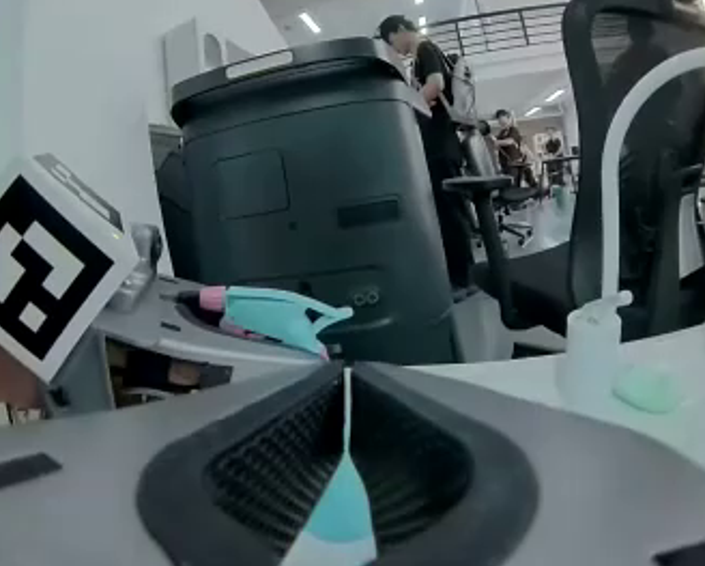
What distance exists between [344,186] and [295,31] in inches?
213.89

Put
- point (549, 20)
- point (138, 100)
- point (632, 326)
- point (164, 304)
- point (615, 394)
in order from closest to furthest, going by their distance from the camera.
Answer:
1. point (164, 304)
2. point (615, 394)
3. point (138, 100)
4. point (632, 326)
5. point (549, 20)

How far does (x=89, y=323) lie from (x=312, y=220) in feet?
1.63

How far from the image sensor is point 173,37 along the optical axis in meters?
1.03

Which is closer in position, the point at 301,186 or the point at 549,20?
the point at 301,186

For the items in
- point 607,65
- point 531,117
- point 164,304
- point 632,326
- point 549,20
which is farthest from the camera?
point 531,117

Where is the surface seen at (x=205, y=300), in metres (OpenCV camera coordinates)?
(-0.088, 0.013, 0.190)

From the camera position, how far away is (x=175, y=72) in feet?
3.52

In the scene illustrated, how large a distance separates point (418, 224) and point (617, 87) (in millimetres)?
424

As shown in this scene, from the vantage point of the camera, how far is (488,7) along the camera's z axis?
3.73 m

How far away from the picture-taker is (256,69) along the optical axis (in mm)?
450

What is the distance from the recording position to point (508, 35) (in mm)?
3915

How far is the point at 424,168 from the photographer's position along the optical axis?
0.61 m

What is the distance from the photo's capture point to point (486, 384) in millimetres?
393

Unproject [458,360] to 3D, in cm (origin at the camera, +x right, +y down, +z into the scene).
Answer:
(23.2, 17.7, 71.7)

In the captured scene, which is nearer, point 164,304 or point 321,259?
point 164,304

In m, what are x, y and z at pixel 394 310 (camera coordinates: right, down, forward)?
(0.080, 0.055, 0.635)

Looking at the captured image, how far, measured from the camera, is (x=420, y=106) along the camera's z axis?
1.991 feet

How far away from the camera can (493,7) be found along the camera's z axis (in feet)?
12.24

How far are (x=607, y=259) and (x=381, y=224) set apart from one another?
383 millimetres

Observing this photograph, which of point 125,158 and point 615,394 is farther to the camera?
point 125,158

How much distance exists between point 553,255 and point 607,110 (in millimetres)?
529

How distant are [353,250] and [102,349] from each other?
500mm
